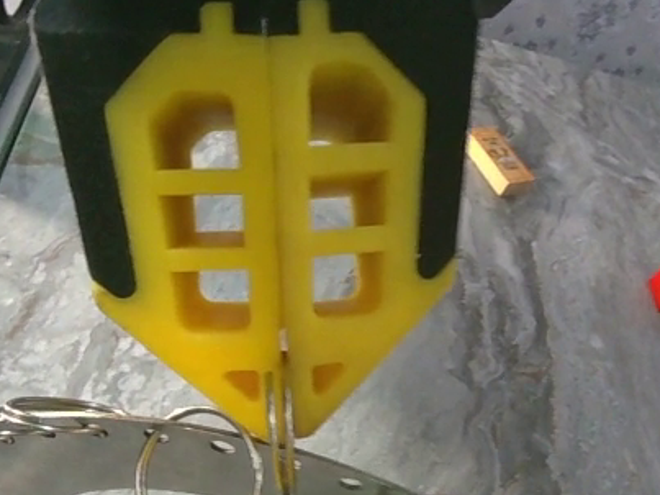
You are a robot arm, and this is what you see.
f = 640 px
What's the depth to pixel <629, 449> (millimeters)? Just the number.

353

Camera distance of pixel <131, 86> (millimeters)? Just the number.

78

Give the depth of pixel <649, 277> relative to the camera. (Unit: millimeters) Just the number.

463

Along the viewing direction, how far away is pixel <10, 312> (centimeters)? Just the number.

30.9

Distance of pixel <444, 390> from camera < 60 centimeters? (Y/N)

Y.

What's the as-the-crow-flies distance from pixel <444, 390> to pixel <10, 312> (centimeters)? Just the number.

22.2

